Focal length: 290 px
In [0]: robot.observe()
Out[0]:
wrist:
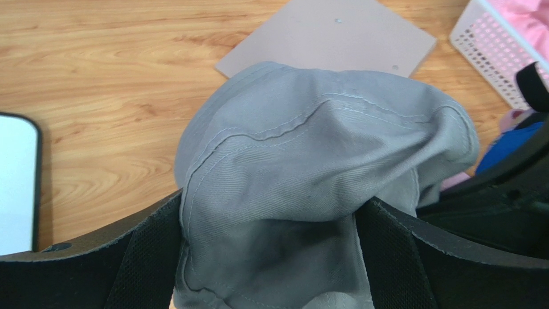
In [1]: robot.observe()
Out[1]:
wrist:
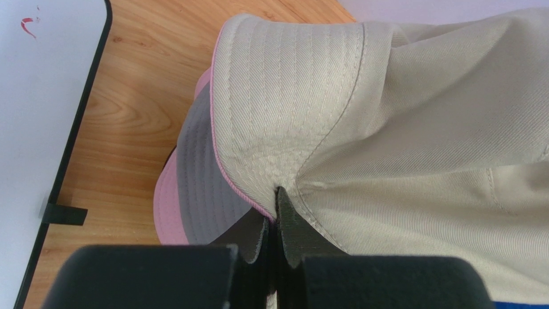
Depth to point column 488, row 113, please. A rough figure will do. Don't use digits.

twelve centimetres

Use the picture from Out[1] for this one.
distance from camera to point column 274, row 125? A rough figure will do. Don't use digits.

twelve centimetres

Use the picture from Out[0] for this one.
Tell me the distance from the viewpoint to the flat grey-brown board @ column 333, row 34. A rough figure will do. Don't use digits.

forty-eight centimetres

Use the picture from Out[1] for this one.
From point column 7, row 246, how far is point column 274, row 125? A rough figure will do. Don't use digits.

nineteen centimetres

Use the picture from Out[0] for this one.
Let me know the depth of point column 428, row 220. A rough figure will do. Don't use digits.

seventeen centimetres

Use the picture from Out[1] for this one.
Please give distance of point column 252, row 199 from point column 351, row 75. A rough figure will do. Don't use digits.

seven centimetres

